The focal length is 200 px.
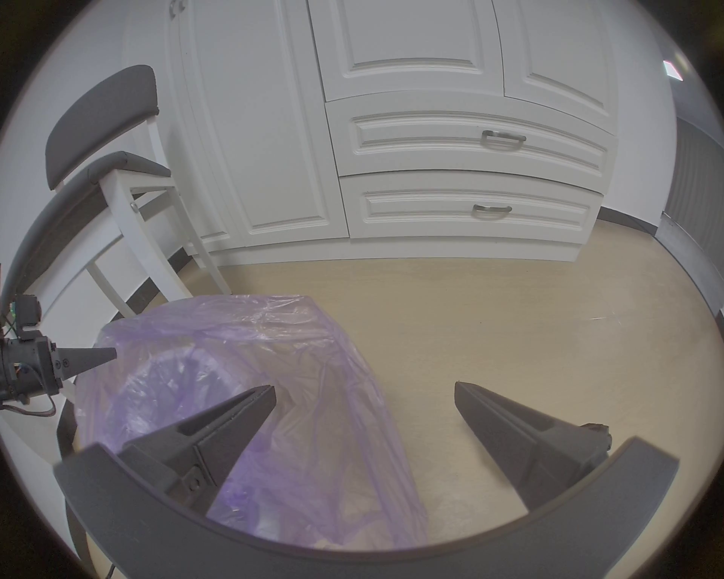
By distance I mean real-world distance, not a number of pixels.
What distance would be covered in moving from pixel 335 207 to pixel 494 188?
425 millimetres

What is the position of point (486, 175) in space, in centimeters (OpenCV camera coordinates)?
(30.5, -28.1, 38.6)

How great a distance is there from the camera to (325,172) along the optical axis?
1.476 ft

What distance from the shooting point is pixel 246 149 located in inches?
16.43

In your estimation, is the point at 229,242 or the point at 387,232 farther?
the point at 229,242

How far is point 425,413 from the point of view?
0.920ft

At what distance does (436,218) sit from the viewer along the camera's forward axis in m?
0.491

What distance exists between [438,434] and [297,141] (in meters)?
0.673

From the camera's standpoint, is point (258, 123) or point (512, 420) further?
point (258, 123)

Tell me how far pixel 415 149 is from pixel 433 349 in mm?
442

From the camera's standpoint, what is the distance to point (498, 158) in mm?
348

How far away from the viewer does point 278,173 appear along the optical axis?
461 mm

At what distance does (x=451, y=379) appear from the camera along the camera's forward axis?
1.031 feet

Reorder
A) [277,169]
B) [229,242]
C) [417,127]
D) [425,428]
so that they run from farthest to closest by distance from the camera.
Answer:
1. [229,242]
2. [277,169]
3. [417,127]
4. [425,428]

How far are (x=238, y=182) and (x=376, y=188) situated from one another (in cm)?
41.7

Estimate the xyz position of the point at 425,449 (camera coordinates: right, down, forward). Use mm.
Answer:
(97, 241, 238)

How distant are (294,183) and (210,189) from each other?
322 millimetres

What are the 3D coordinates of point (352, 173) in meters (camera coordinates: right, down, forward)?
(-0.023, -0.288, 0.442)

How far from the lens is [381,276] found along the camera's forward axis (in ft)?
1.821

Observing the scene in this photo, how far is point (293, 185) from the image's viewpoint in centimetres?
48.1

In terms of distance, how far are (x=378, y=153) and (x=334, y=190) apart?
0.486ft

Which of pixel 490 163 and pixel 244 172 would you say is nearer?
pixel 490 163

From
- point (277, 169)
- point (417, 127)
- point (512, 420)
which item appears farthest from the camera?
point (277, 169)
